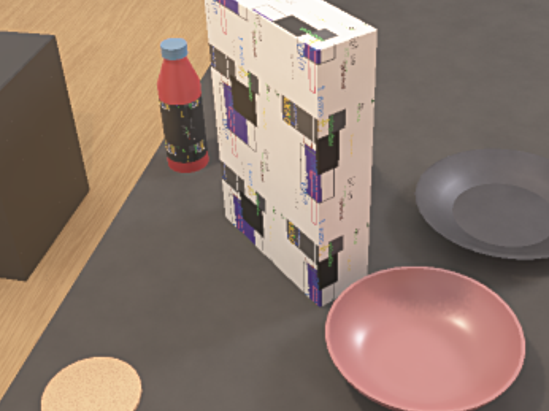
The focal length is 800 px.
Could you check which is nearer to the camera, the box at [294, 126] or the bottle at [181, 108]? The box.
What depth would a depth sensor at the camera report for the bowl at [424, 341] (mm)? Approximately 746 millimeters.
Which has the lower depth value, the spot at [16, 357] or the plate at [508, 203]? The plate at [508, 203].
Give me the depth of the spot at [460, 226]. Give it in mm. Approximately 876 millimeters.
